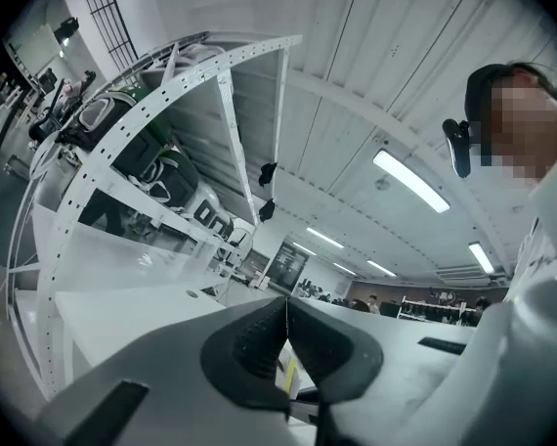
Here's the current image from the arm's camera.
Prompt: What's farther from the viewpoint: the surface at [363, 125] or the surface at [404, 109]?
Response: The surface at [363, 125].

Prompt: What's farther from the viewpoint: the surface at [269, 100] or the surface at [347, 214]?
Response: The surface at [347, 214].

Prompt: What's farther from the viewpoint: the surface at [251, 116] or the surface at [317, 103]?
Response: The surface at [317, 103].

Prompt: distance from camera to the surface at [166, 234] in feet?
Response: 11.6 ft.

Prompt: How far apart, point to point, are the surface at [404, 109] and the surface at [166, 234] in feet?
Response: 17.2 ft.

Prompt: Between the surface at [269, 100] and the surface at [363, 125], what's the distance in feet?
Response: 4.4 ft.

